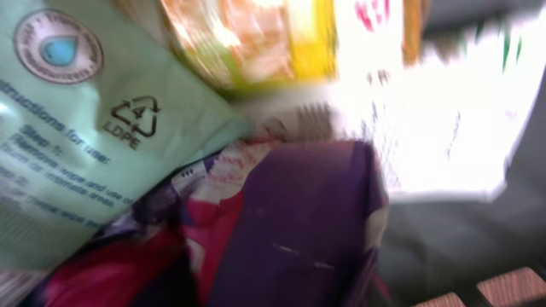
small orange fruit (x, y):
no small orange fruit visible
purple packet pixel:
[298, 222]
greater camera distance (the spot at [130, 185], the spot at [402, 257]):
spot at [402, 257]
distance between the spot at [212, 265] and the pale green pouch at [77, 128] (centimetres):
5
